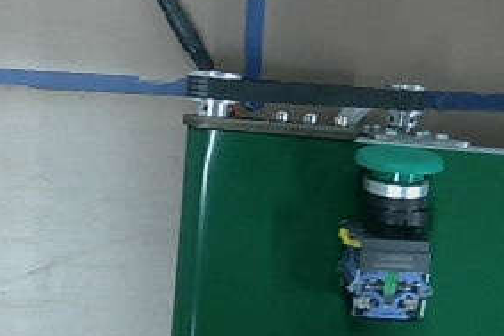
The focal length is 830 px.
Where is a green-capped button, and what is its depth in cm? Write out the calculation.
Position in the image: (399, 164)
Edge pixels: (357, 163), (442, 163)
Span in the image = 442 - 357 = 85 px
Real span ≈ 3.8 cm
Distance = focal length * real span / span in the image = 830 * 3.8 / 85 = 37.1 cm
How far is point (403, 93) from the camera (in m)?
0.414
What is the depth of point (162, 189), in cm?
46.8
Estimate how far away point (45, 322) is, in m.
0.482
